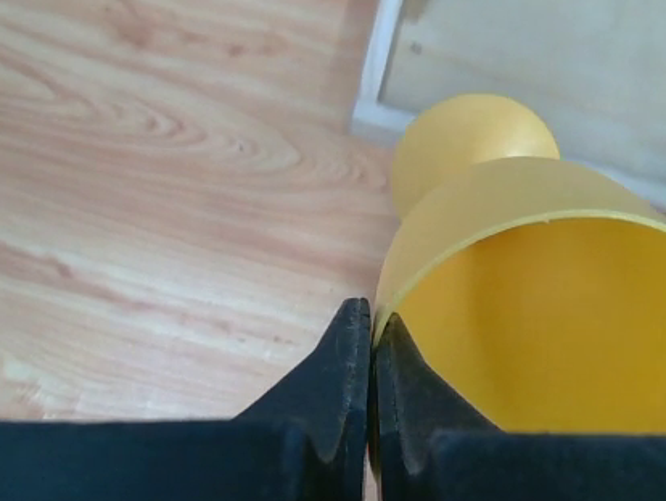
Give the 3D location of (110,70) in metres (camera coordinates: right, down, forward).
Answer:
(-0.152, -0.124, 0.439)

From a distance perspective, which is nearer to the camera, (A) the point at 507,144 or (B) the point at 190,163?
(A) the point at 507,144

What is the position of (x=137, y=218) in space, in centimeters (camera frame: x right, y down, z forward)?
(-13.2, -2.2, 43.6)

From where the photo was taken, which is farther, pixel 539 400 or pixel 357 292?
pixel 357 292

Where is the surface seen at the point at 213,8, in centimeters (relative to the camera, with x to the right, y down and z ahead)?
(-8.4, -17.1, 44.7)

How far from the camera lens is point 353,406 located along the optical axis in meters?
0.088

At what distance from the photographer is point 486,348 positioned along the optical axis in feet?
0.616

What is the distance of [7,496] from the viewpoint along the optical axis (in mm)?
33

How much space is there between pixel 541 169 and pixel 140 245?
345 millimetres

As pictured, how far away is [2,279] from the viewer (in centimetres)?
42.7

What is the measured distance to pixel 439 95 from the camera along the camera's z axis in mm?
453

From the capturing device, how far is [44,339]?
1.400ft

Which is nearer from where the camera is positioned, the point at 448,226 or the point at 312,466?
the point at 312,466

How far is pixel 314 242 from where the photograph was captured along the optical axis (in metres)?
0.444

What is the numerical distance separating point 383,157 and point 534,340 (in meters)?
0.286

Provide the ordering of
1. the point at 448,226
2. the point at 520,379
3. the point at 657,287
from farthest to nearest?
the point at 520,379 → the point at 657,287 → the point at 448,226

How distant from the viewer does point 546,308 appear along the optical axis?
0.605 ft

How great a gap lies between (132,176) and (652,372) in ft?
1.202

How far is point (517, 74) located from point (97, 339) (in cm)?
35.1

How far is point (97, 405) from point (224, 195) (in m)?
0.163

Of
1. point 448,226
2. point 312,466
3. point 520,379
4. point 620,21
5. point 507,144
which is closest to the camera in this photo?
point 312,466

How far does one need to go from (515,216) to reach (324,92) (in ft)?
1.162

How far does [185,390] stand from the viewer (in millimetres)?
432
